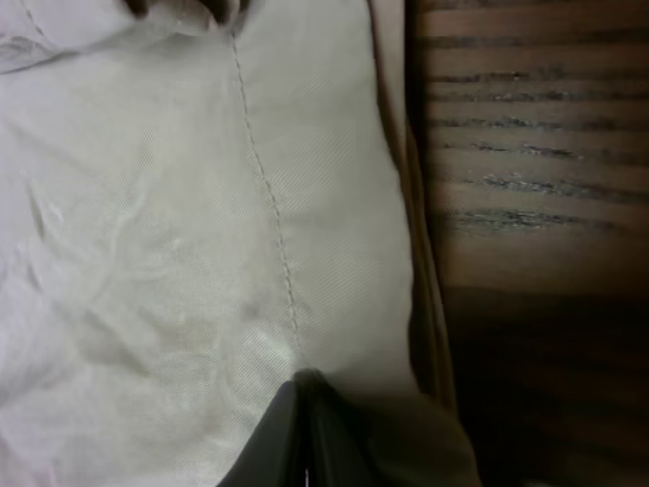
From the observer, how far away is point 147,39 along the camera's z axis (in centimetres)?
9.7

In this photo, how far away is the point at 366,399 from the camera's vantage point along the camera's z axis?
0.086 metres

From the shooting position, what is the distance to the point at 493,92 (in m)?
0.068

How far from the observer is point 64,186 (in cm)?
12.7

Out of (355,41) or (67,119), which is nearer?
(355,41)

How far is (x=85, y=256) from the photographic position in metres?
0.125

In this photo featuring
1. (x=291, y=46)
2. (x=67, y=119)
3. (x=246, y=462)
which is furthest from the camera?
(x=67, y=119)

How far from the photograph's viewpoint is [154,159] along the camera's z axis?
107mm

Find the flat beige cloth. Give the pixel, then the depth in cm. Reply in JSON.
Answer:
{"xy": [144, 229], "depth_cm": 11.2}

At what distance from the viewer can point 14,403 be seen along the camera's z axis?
150mm

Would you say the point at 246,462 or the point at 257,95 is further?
the point at 257,95

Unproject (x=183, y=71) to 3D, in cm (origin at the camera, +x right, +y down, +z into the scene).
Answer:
(-3.1, -3.7, 9.7)

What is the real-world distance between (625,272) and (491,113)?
3.0 cm

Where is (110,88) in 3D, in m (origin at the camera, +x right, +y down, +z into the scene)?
(-0.053, -0.038, 0.109)

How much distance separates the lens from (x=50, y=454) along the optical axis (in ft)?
0.466

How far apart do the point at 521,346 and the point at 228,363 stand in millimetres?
63

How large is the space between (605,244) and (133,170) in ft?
0.330

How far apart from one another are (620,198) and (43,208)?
0.143 meters
